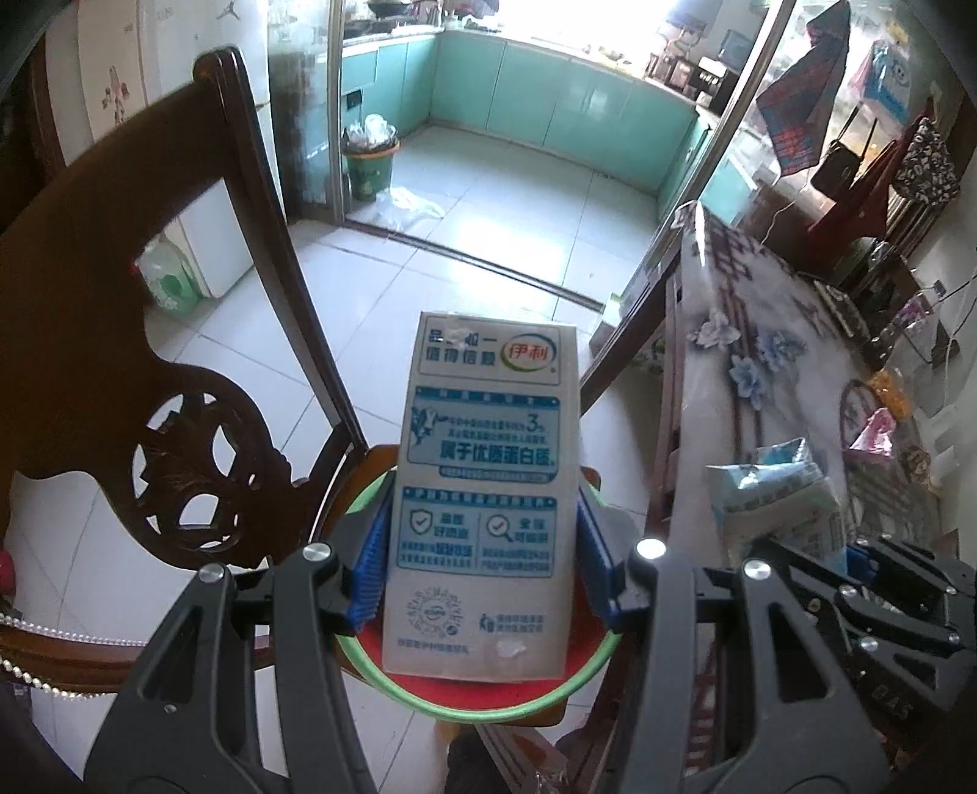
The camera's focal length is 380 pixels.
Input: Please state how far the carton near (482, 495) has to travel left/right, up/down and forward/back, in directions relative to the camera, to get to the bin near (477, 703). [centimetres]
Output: left by 0.6, down by 22.9 and forward by 12.5
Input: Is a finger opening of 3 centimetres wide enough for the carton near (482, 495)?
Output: no
